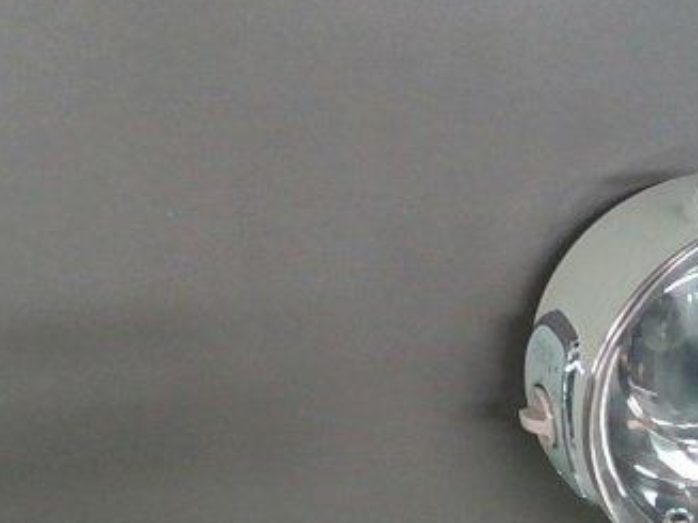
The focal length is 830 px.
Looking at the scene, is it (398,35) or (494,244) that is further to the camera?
(494,244)

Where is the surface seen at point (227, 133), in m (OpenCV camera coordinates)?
(-0.083, -0.087, 0.560)

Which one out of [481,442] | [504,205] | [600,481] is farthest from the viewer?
[481,442]

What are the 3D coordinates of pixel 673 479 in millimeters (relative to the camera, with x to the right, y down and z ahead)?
(204, 138, 526)

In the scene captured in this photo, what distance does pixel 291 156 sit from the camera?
56.6 cm

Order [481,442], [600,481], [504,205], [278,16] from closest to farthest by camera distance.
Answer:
[600,481], [278,16], [504,205], [481,442]

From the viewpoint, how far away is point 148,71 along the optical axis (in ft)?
1.80

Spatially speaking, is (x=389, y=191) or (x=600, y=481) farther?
(x=389, y=191)

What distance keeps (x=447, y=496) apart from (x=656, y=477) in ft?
0.55

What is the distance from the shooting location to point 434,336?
60.2cm

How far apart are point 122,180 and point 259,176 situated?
9.4 centimetres

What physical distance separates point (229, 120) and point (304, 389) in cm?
20.1

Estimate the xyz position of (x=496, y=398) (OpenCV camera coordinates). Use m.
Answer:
(0.108, 0.101, 0.615)

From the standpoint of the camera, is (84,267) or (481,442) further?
(481,442)

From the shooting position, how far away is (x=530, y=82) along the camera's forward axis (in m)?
0.56

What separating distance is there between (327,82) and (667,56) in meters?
0.23

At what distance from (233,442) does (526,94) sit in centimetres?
32.5

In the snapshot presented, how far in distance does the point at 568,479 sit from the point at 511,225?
175 mm

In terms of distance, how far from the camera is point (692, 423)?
22.27 inches

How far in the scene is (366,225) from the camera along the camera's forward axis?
0.58m

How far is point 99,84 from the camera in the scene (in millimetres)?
548

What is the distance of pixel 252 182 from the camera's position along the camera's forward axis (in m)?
0.57

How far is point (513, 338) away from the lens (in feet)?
1.99
